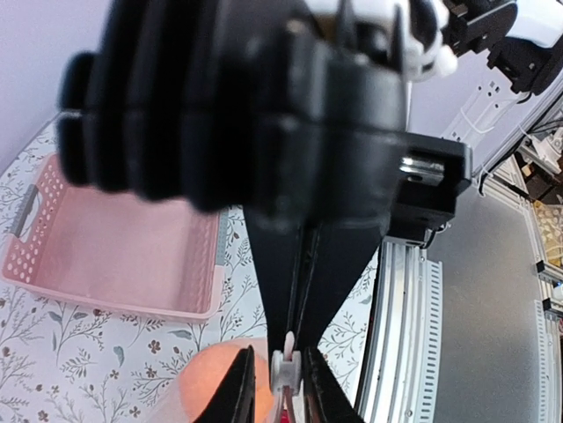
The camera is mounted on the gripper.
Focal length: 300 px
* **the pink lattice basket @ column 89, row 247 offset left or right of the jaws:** Left: 0.283 m
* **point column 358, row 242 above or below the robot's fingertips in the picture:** Above
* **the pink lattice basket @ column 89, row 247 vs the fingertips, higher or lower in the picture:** Higher
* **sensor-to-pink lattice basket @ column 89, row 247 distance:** 0.384 m
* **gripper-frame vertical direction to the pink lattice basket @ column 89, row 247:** Down
